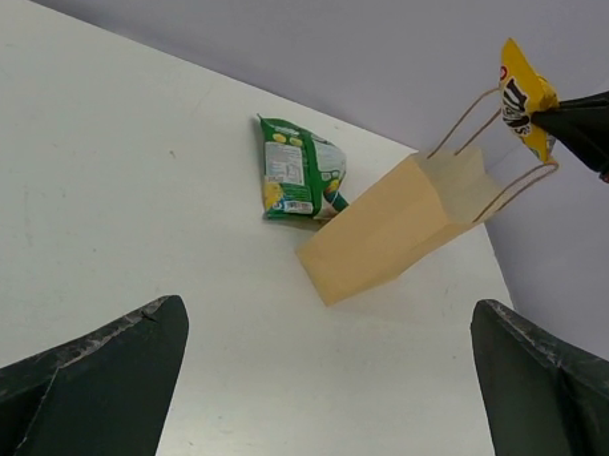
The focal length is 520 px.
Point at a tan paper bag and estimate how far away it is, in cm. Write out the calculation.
Location: (439, 193)
Endpoints: (391, 170), (445, 242)
Span in the image = √((445 - 391)² + (242 - 170)²) = 90 px
Actual span ≈ 9.3 cm
Distance = focal length · actual span / span in the image = 520 · 9.3 / 90 = 53.7 cm
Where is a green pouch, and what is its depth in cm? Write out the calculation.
Location: (303, 165)
Endpoints: (263, 169), (345, 167)
Span in the image = √((345 - 263)² + (169 - 167)²) = 82 px
Actual span ≈ 11.4 cm
Distance = focal length · actual span / span in the image = 520 · 11.4 / 82 = 72.3 cm
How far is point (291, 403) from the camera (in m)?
0.544
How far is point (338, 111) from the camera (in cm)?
84.8
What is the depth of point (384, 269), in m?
0.580
